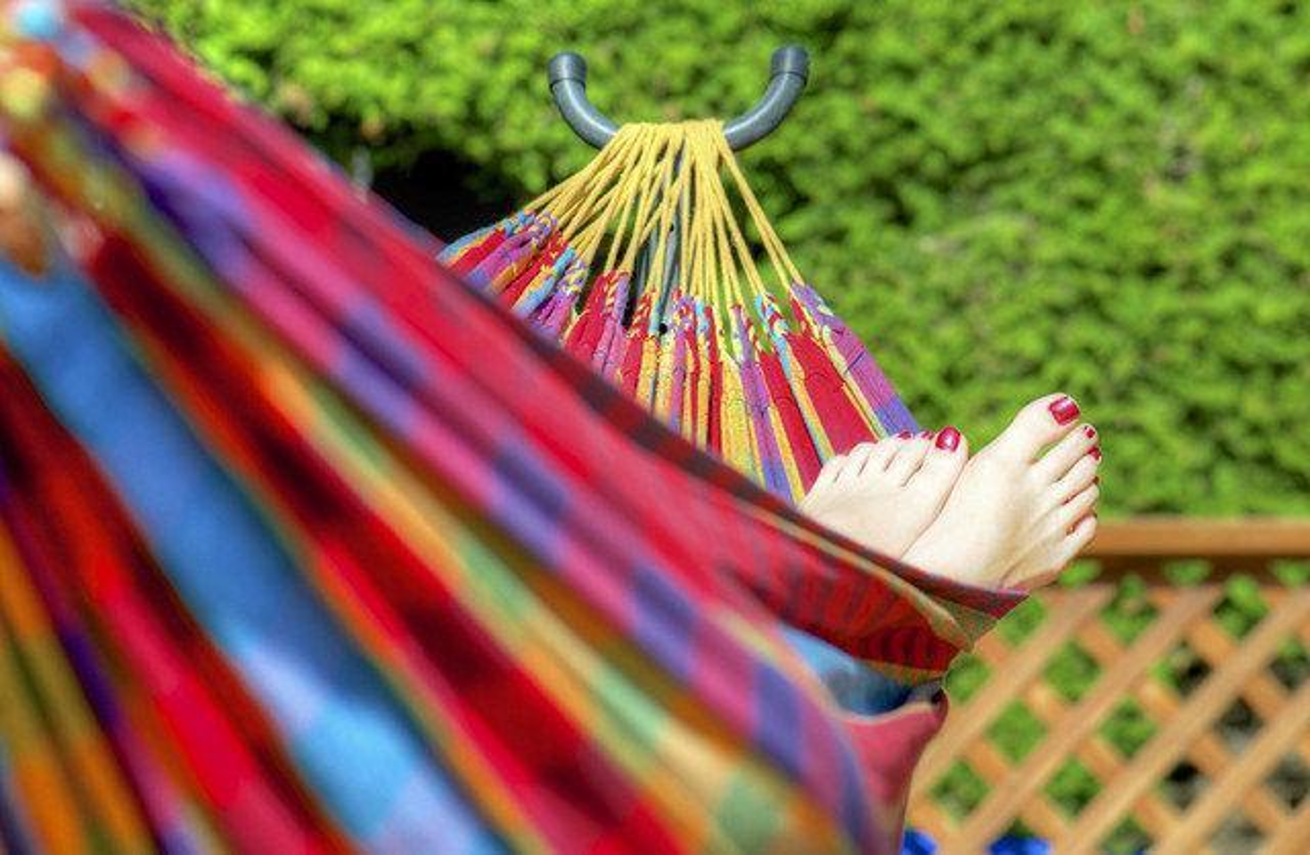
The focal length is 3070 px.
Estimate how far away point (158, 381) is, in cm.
166.8
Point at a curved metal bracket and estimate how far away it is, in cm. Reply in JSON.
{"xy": [733, 129], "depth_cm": 263.2}
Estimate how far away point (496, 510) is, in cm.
167.9
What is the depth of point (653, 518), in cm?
173.3
